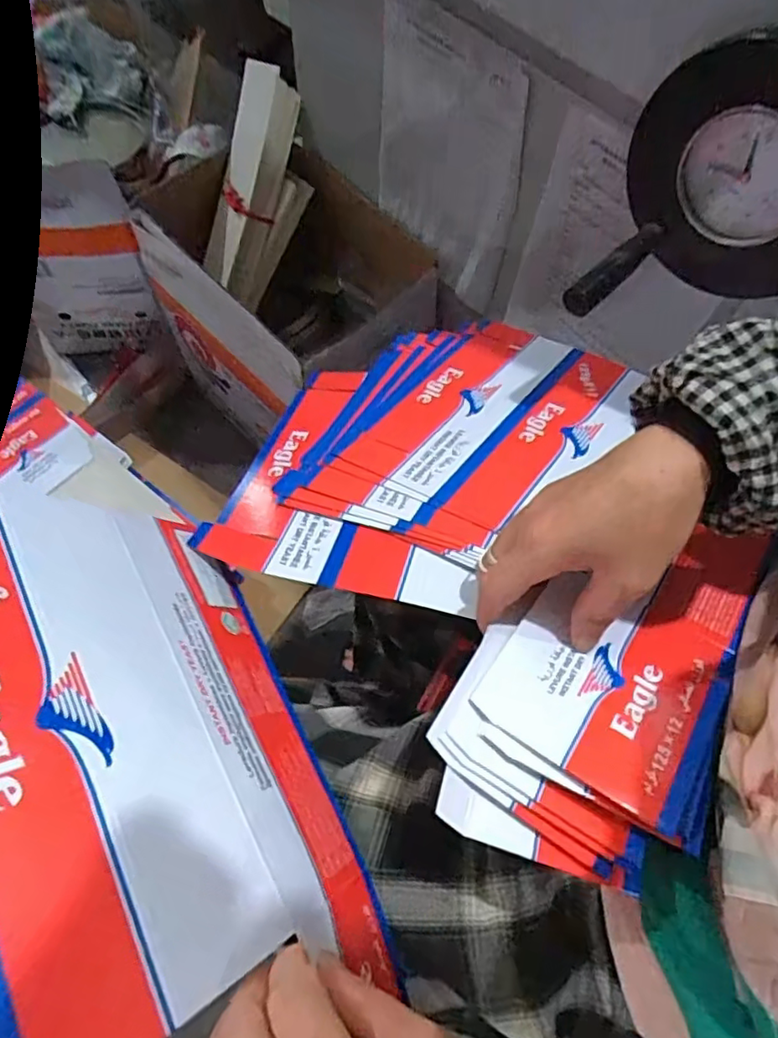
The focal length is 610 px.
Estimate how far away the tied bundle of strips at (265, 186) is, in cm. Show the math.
Opposite edges: (285, 82), (241, 304)
Physical size ≈ 31.9 cm
Apparent size = sqrt((285 - 241)^2 + (304 - 82)^2) = 226 px
Depth = focal length * physical size / apparent size = 610 * 31.9 / 226 = 86.1 cm
